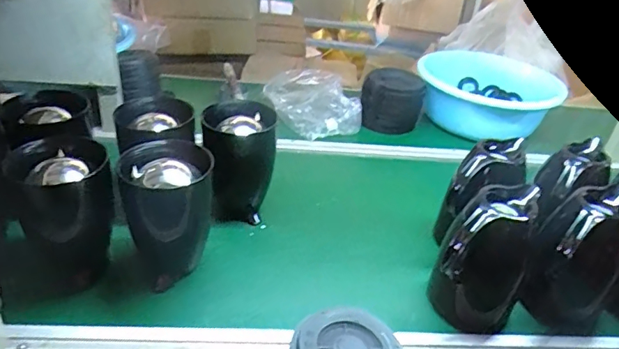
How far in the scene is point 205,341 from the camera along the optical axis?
650mm

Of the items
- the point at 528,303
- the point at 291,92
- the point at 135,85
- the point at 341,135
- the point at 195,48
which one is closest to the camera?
the point at 528,303

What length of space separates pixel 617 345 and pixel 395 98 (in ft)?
2.368

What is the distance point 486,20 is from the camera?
2.121 m

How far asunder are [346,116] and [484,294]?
1.978ft

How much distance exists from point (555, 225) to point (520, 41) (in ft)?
4.342

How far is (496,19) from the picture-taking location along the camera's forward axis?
192.9 centimetres

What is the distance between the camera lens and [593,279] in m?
0.717

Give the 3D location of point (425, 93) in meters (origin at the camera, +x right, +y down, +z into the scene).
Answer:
(0.296, -0.207, 1.232)

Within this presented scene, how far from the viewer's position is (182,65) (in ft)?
5.818

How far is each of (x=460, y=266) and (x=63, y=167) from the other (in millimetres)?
573

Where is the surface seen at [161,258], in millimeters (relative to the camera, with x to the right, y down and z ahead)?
(-229, 130, 745)

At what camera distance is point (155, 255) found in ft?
2.461

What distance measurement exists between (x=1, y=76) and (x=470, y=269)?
107.4 centimetres

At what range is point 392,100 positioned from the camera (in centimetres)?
123.7

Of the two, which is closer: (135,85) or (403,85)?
(135,85)

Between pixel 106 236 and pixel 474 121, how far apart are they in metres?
0.937

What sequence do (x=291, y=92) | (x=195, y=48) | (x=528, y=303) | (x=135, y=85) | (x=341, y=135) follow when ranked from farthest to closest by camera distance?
(x=195, y=48), (x=291, y=92), (x=341, y=135), (x=135, y=85), (x=528, y=303)

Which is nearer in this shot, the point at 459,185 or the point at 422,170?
the point at 459,185

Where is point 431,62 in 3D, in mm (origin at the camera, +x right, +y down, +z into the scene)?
(349, -321, 1385)

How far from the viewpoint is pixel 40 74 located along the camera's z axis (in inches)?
40.37

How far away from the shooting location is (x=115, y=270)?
756 mm

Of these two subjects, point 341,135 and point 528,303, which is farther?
point 341,135
